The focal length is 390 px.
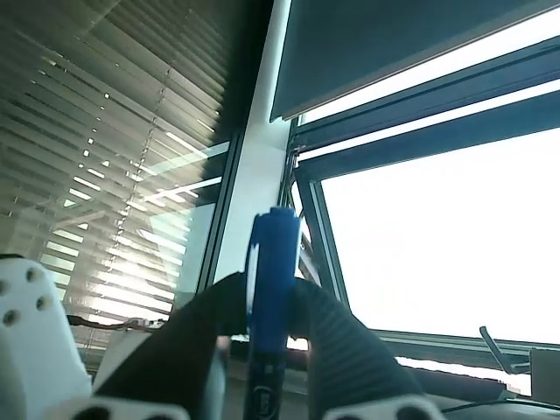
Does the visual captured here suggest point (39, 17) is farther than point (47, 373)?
Yes

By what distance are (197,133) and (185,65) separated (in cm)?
13.2

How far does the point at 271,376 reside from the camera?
4.77 inches

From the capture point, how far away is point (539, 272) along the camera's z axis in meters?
0.728

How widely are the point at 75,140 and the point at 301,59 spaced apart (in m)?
0.470

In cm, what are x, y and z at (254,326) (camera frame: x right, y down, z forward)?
(-1.1, 3.5, 12.0)

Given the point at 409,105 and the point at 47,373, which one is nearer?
the point at 47,373

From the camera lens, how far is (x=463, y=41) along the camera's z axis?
1.888 ft

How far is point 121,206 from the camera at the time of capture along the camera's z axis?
0.685 metres

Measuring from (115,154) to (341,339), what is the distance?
674mm

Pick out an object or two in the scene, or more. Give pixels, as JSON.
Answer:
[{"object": "bright window", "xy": [455, 245]}, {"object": "pen", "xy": [273, 254]}]

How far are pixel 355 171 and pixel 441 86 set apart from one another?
0.271 meters

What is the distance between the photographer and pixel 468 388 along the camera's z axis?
0.392m

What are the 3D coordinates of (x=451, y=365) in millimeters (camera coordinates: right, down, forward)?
(340, 327, 836)

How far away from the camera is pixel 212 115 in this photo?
821 millimetres

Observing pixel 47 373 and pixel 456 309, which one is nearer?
pixel 47 373

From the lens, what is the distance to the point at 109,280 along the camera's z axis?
65.8cm

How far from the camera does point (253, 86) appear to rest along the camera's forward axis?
912mm
